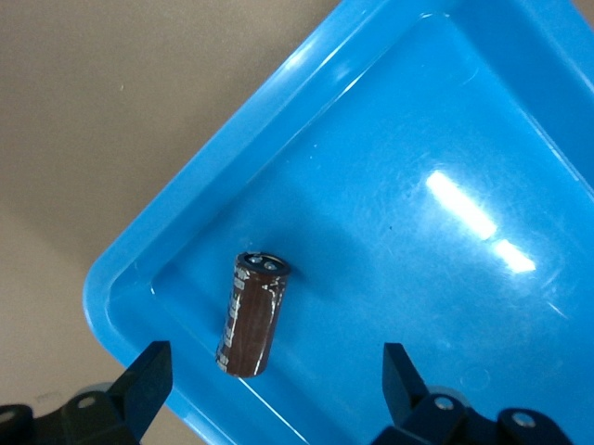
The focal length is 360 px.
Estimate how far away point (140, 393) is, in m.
0.122
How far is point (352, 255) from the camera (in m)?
0.196
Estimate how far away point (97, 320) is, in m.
0.186
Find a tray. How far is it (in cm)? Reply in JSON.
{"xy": [411, 161], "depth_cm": 18.2}
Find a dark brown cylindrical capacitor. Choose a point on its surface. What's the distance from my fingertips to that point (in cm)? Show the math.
Where the fingertips would meet: at (277, 362), depth ≈ 16.4 cm
Dark brown cylindrical capacitor: at (261, 277), depth ≈ 17.4 cm
Forward = object depth - fingertip depth = 17.4 - 16.4 = 1.0 cm
Right of the fingertips ≈ -0.8 cm
Down from the fingertips ≈ -3.8 cm
Straight-line distance = √(forward² + right² + down²) = √(1.0² + (-0.8)² + (-3.8)²) = 4.0 cm
